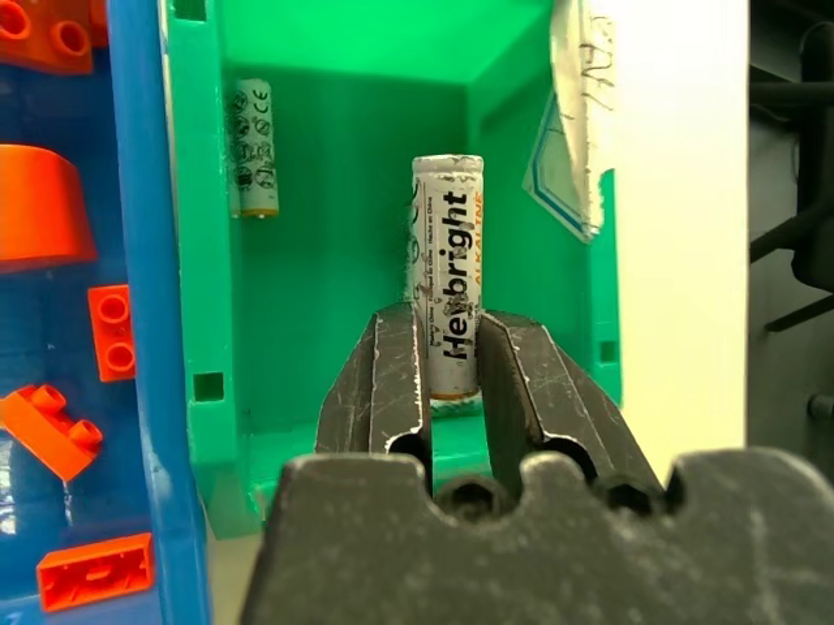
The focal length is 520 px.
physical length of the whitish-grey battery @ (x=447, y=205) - 4.7 cm
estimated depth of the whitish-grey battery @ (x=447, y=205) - 9.9 cm
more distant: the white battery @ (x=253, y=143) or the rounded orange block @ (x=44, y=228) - the white battery
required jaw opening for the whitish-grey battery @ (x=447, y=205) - 1.4 cm
